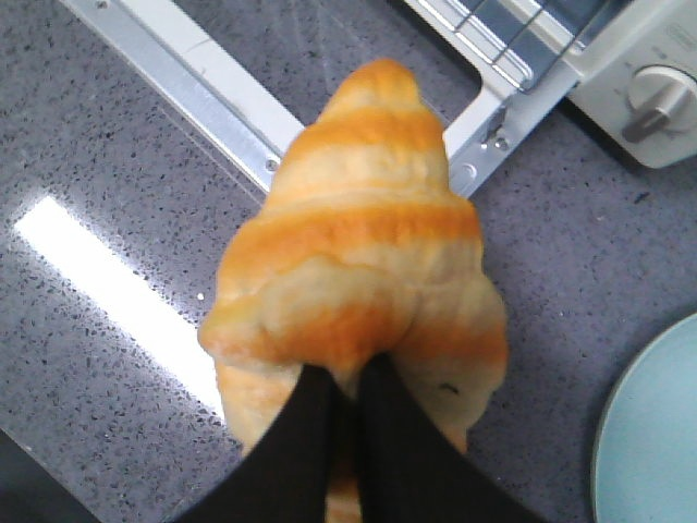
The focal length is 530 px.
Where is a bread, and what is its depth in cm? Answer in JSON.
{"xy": [354, 266], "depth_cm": 11.2}
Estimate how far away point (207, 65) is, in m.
0.274
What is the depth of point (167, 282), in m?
0.292
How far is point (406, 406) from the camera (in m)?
0.090
